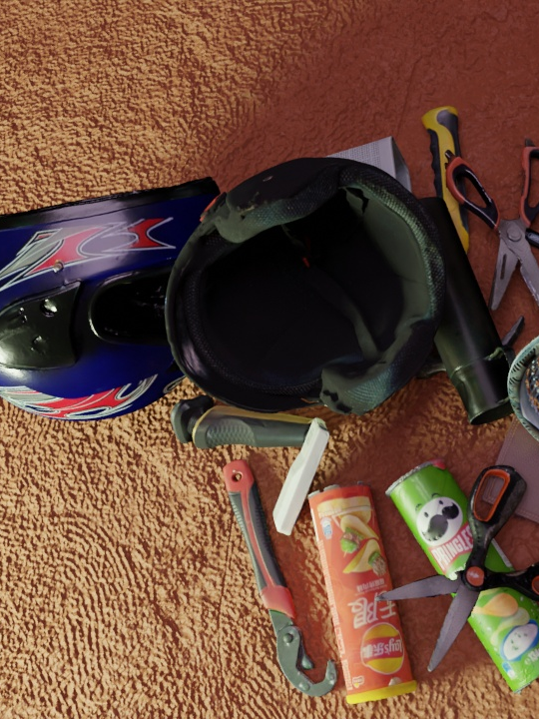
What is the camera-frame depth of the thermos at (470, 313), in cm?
95.9
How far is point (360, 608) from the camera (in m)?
0.910
